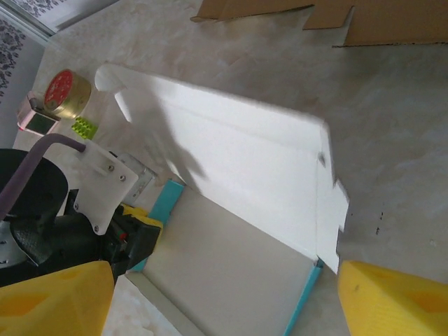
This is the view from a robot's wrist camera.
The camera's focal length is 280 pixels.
- jaw tips to the paper box near <227, 269> forward along the gripper's axis: 6 inches
